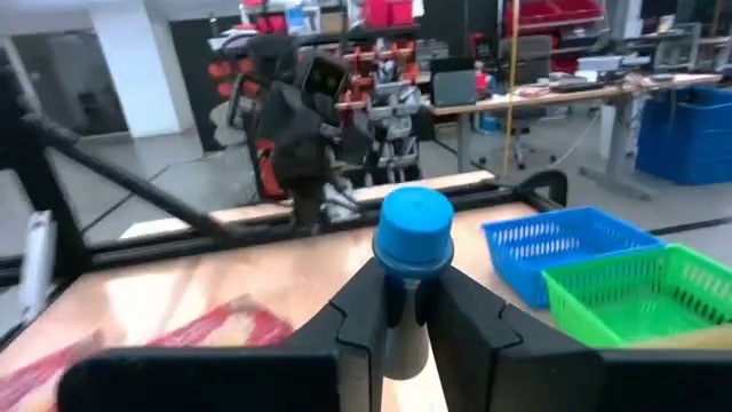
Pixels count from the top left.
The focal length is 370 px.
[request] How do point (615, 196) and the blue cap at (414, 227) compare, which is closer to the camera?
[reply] The blue cap at (414, 227).
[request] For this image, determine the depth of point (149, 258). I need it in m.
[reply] 0.57 metres.
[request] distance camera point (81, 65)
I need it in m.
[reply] 4.32 metres.
